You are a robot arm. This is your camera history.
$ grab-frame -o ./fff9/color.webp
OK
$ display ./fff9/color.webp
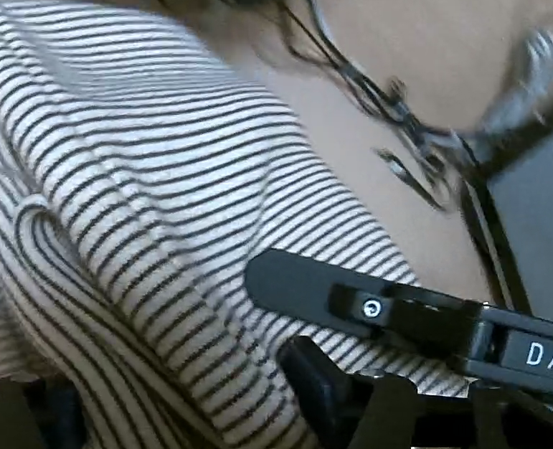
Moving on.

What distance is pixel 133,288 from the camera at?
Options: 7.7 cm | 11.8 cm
11.8 cm
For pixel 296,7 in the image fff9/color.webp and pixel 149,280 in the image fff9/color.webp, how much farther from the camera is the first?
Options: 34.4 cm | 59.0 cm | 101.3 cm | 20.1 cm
34.4 cm
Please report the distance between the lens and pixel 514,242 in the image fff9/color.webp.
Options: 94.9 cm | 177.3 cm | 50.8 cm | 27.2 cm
50.8 cm
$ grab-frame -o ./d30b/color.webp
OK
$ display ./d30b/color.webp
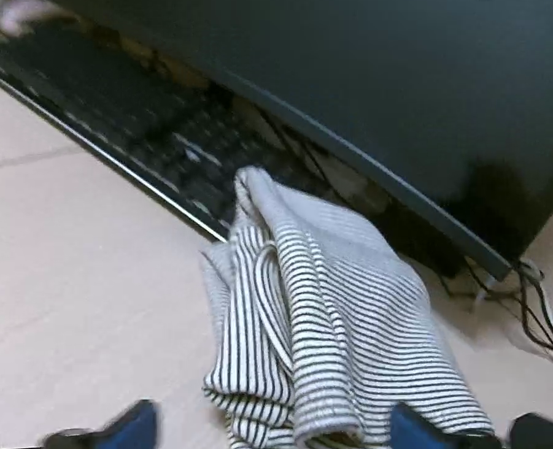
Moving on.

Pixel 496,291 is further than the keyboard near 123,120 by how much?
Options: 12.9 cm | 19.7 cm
12.9 cm
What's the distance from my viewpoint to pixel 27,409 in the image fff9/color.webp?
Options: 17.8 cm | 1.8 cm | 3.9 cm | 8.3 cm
8.3 cm
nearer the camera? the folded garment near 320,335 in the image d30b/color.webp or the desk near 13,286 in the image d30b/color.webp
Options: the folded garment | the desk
the folded garment
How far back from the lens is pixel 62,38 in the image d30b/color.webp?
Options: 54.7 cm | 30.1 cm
54.7 cm
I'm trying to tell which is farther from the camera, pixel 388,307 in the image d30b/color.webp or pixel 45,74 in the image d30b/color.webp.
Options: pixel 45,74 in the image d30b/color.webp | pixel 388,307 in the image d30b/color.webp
pixel 45,74 in the image d30b/color.webp
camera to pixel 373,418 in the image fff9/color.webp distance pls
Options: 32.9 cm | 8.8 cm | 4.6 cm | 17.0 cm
8.8 cm
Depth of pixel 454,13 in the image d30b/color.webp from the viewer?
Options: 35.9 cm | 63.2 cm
35.9 cm
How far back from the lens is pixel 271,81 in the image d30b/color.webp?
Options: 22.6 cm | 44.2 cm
44.2 cm
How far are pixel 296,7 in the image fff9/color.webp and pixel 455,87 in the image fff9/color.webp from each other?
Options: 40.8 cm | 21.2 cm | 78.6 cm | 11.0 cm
21.2 cm
